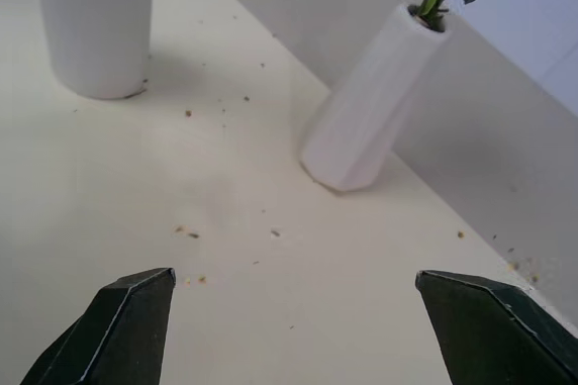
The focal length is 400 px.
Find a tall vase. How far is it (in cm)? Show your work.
Pixel: (357, 124)
Edges: (325, 185), (412, 17)
Size in pixels = √((412 − 325)² + (185 − 17)²) = 189 px
True size ≈ 14.1 cm
Depth = focal length × true size ÷ size in pixels = 400 × 14.1 ÷ 189 = 29.8 cm
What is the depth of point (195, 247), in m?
0.288
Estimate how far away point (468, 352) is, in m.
0.081
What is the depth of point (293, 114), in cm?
40.2
